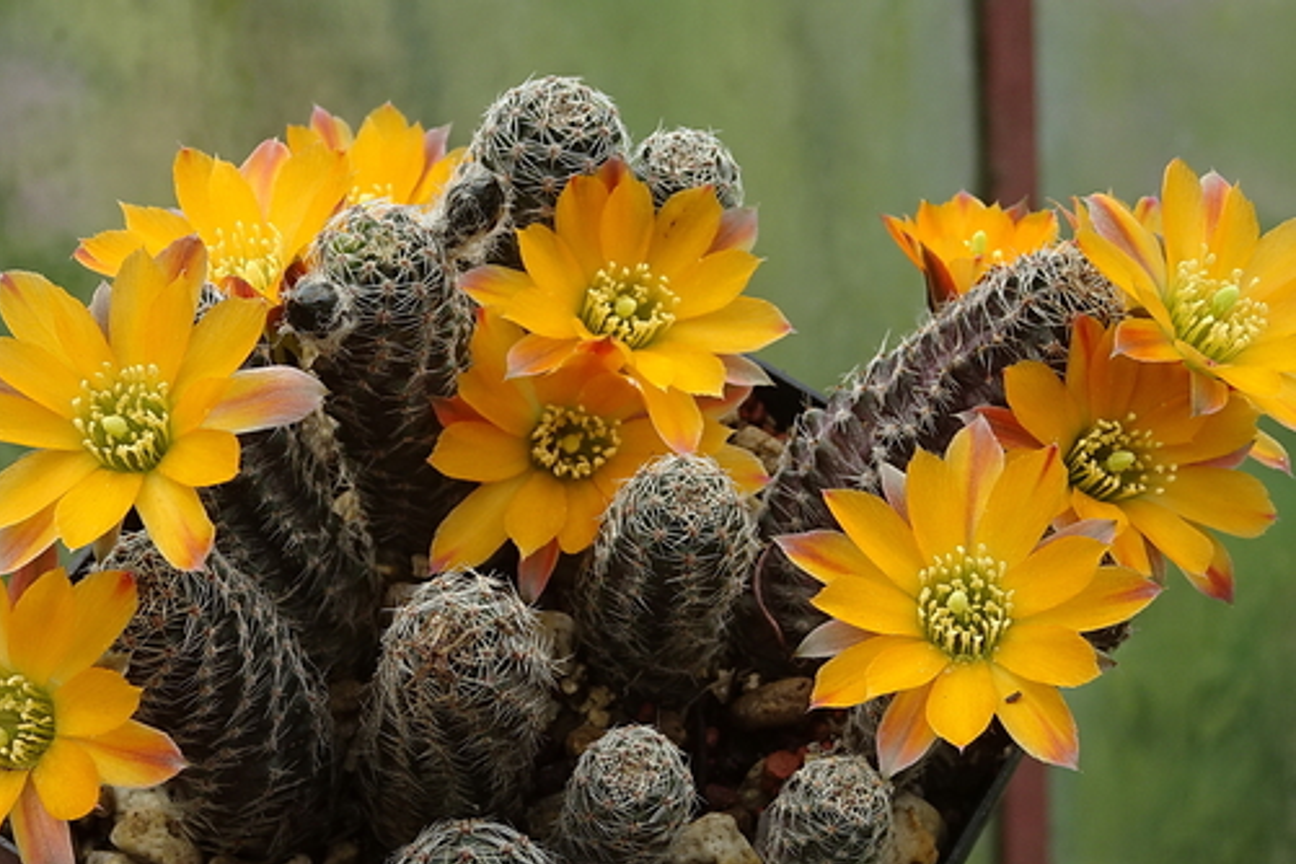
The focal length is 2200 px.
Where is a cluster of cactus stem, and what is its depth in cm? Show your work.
Position in the image: (231, 704)
Endpoints: (146, 534), (293, 849)
Span in the image = √((293 − 146)² + (849 − 534)²) = 348 px
Actual span ≈ 4.2 cm
Distance from the camera = focal length × actual span ÷ span in the image = 2200 × 4.2 ÷ 348 = 26.6 cm
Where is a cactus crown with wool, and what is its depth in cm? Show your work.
Position in the image: (453, 707)
Endpoints: (410, 839), (495, 580)
Span in the image = √((495 − 410)² + (839 − 580)²) = 273 px
Actual span ≈ 3.2 cm
Distance from the camera = focal length × actual span ÷ span in the image = 2200 × 3.2 ÷ 273 = 25.8 cm
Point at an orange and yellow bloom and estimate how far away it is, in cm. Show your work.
Position in the image: (963, 601)
Endpoints: (821, 609), (1157, 588)
Span in the image = √((1157 − 821)² + (609 − 588)²) = 337 px
Actual span ≈ 4.0 cm
Distance from the camera = focal length × actual span ÷ span in the image = 2200 × 4.0 ÷ 337 = 26.1 cm
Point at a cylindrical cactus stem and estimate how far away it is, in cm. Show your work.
Position in the image: (914, 410)
Endpoints: (743, 601), (1074, 249)
Span in the image = √((1074 − 743)² + (601 − 249)²) = 483 px
Actual span ≈ 6.1 cm
Distance from the camera = focal length × actual span ÷ span in the image = 2200 × 6.1 ÷ 483 = 27.8 cm
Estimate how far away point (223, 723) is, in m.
0.262
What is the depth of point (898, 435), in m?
0.280
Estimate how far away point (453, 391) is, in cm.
29.3
